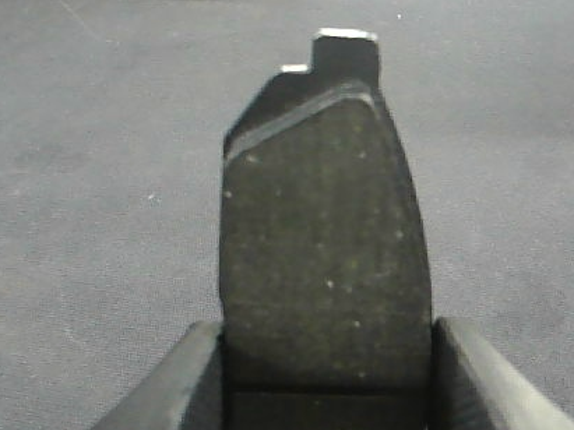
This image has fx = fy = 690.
Operator: The surface at (502, 215) vs the surface at (550, 423): how much deeper into the scene is the first, in centimetres?
Robot: 44.9 cm farther.
Operator: The surface at (474, 205) vs the surface at (320, 323): how much deeper into the scene is the first, in centimetres?
Robot: 42.6 cm farther.
Operator: The surface at (474, 115) vs the surface at (257, 355): how much deeper into the scene is the first, in centimetres?
Robot: 53.1 cm farther.
Operator: Estimate depth: the surface at (291, 133). Report lengths in centimetres.
Robot: It's 11.4 cm away.
Operator: distance from the surface at (474, 205) to the surface at (474, 115), in centimetres?
Robot: Around 14.1 cm.
Operator: Next, the distance between the surface at (291, 133) and the surface at (502, 215). Report lengths in centimetres.
Robot: Best guess: 45.1 cm.
